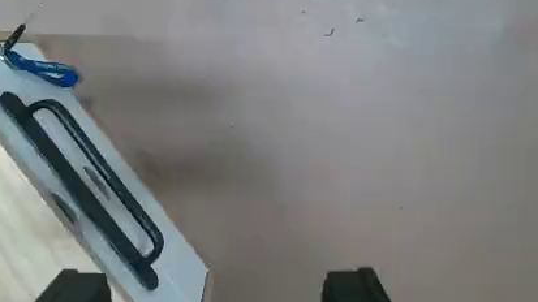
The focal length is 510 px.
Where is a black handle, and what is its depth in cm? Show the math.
Pixel: (140, 260)
Edge pixels: (72, 196), (109, 167)
Size in the image = √((109 - 72)² + (196 - 167)²) = 47 px
True size ≈ 3.9 cm
Depth = focal length × true size / size in the image = 510 × 3.9 / 47 = 42.3 cm
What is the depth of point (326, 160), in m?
0.579
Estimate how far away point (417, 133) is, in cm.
57.4
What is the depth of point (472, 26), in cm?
55.4
